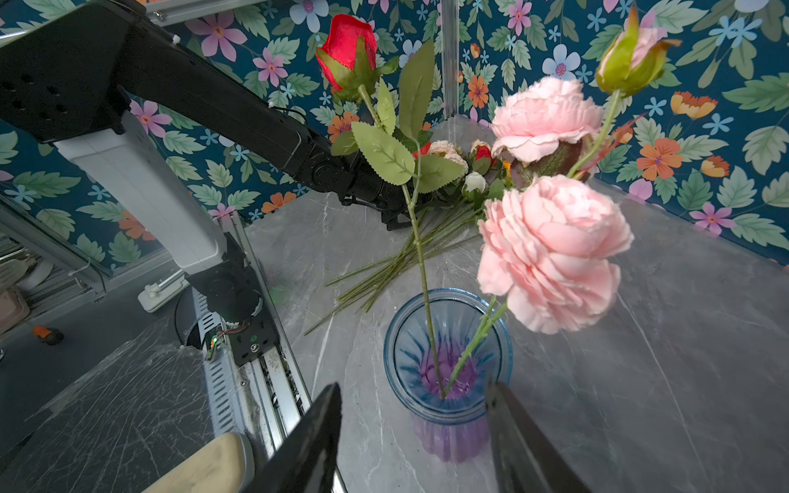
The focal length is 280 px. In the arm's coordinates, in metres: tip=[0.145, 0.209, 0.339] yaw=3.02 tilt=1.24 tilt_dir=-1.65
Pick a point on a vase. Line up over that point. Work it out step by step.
Vase: pixel (450, 425)
Going straight down, the gripper lands at: (447, 486)
Offset right in the picture ≈ 0.012 m
Offset up in the picture ≈ 0.015 m
Picture right, in the arm's axes = (cos(yaw), sin(yaw)) = (cos(3.02), sin(3.02)) = (-0.993, 0.121)
Picture up, in the arm's axes = (-sin(yaw), cos(yaw)) = (-0.121, -0.993)
Move = offset right · picture right + offset up · picture up = 0.012 · (-0.993, 0.121) + 0.015 · (-0.121, -0.993) = (-0.014, -0.013) m
Target = tip + move = (0.145, 0.209) + (-0.014, -0.013) = (0.131, 0.196) m
Length of the move = √((-0.014)² + (-0.013)²) = 0.019 m
Already lined up (within 0.02 m)? 0.019 < 0.02, so yes
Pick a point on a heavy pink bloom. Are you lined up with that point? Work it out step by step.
Heavy pink bloom: pixel (552, 230)
Going straight down, the gripper lands at: (447, 486)
Offset right in the picture ≈ 0.065 m
Offset up in the picture ≈ 0.057 m
Picture right, in the arm's axes = (cos(yaw), sin(yaw)) = (cos(3.02), sin(3.02)) = (-0.993, 0.121)
Picture up, in the arm's axes = (-sin(yaw), cos(yaw)) = (-0.121, -0.993)
Move = offset right · picture right + offset up · picture up = 0.065 · (-0.993, 0.121) + 0.057 · (-0.121, -0.993) = (-0.071, -0.049) m
Target = tip + move = (0.145, 0.209) + (-0.071, -0.049) = (0.074, 0.160) m
Length of the move = √((-0.071)² + (-0.049)²) = 0.086 m
Lined up (within 0.02 m)? 0.086 ≥ 0.02, so no
